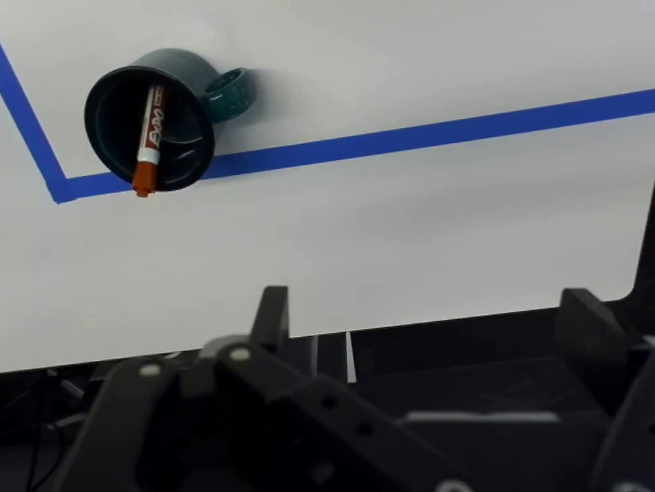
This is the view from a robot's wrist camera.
the slim red-brown marker seen at (150, 139) observed depth (centimetres) = 42
the surface at (379, 165) depth (from camera) (centimetres) = 52
the surface at (321, 208) camera depth (centimetres) = 55
nearer to lens (the surface at (404, 62) / the surface at (106, 191)) = surface at (404, 62)
measured depth of the surface at (281, 398) (centimetres) = 9
camera-to-surface at (295, 178) distance (centimetres) = 53
the surface at (177, 33) range from camera (centimetres) = 45
